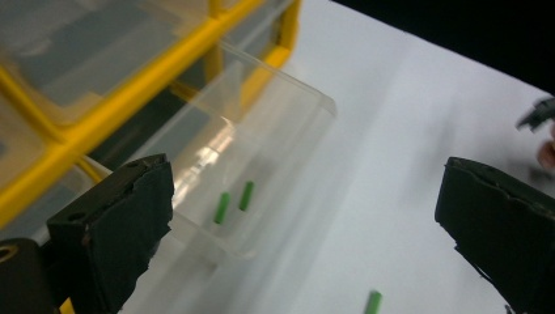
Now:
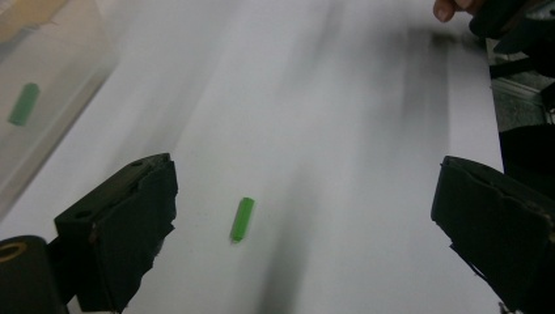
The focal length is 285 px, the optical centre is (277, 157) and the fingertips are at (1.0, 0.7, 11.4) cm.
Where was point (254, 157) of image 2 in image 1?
[381, 257]
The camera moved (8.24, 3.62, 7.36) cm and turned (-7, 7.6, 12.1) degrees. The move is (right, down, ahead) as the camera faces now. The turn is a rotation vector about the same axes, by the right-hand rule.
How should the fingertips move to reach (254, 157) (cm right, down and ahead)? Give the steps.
Same point in image 1: (381, 257)
Lens distortion: small
Without the rotation = (381, 257) rotated by (7, -7.6, -12.1) degrees = (351, 198)
Disparity in x = 351 − 254 = 97 px
Pixels from centre = 351 − 277 = 74 px
Depth = (focal length × move right − pixels from centre × move ahead) ÷ disparity = (285 × 8.24 − 74 × 7.36) ÷ 97 = (2348.4 − 544.64) ÷ 97 = 1803.76 ÷ 97 = 18.6 cm
Right of the camera = (x − centre x) × depth ÷ focal length = (254 − 277) × 18.6 ÷ 285 = -1.5 cm
Down from the camera = (y − centre y) × depth ÷ focal length = (157 − 157) × 18.6 ÷ 285 = 0.0 cm
Offset = (right, down, depth) − fingertips = (-1.5, 0.0, 18.6) − (1.0, 0.7, 11.4) = (-2.5, -0.7, 7.2) cm
Between the fingers? no
